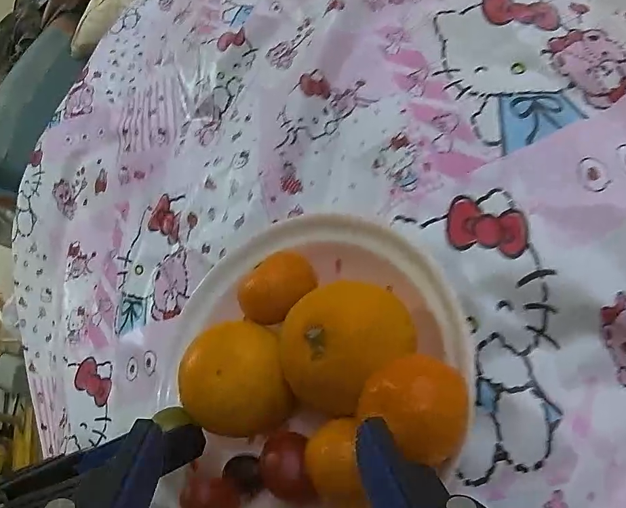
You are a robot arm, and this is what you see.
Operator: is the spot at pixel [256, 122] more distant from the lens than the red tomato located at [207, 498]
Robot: yes
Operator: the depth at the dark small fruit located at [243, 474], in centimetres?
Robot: 20.0 cm
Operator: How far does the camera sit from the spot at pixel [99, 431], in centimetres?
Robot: 28.7 cm
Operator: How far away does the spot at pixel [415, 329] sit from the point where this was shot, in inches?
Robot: 7.1 in
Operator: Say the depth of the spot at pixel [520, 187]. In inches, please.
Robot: 7.1 in
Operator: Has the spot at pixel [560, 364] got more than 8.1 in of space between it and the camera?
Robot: no
